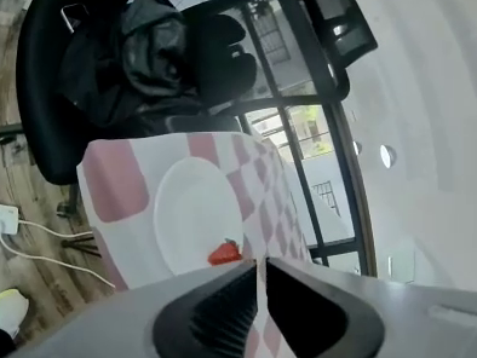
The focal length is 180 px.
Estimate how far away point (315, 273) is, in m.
0.084
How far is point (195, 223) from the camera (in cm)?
21.4
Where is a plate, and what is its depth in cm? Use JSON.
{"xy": [195, 205], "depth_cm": 22.4}
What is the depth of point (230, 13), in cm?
53.5
